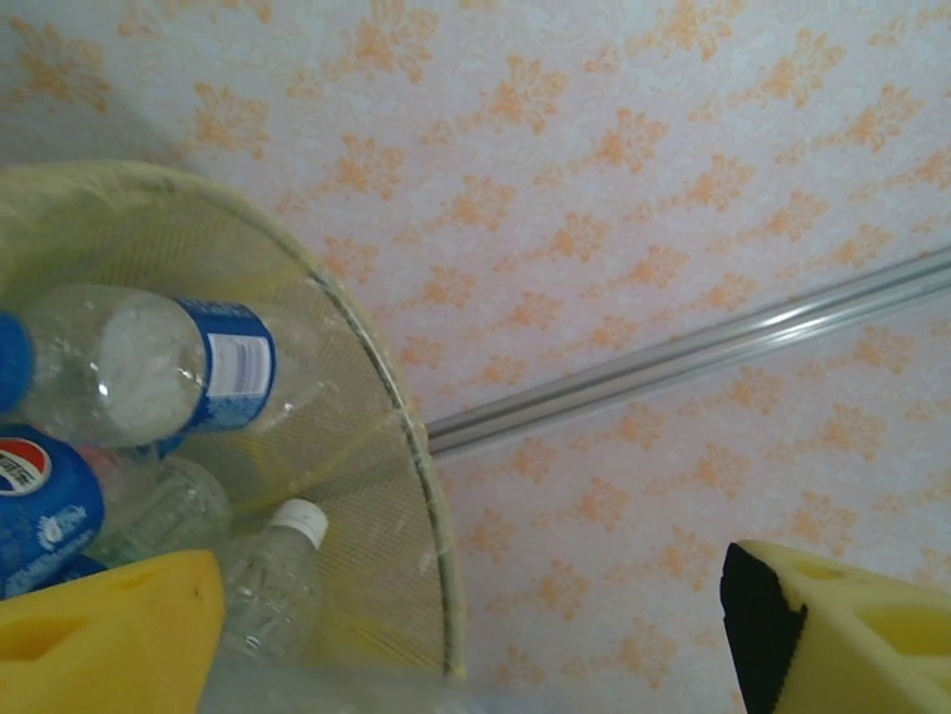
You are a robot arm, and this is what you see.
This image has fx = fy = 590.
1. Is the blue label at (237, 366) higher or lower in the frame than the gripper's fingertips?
The blue label at (237, 366) is higher in the frame.
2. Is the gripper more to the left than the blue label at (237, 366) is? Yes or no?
no
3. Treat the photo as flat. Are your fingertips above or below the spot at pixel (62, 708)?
In the photo, the fingertips are above the spot at pixel (62, 708).
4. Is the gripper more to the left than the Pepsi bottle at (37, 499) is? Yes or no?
no
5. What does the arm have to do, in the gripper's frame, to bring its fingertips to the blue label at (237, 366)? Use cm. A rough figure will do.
Go 10 cm left, 3 cm down and 14 cm forward.
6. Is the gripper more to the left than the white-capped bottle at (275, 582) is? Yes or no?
no
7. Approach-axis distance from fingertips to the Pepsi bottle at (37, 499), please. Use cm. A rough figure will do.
Something like 8 cm.
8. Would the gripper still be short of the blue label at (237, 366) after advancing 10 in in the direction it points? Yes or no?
no
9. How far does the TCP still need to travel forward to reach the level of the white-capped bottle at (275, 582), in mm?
Roughly 141 mm.
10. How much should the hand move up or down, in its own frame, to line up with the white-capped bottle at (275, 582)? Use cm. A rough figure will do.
Go 15 cm down.
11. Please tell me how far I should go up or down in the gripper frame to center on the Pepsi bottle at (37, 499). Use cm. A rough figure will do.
Move the gripper 5 cm down.
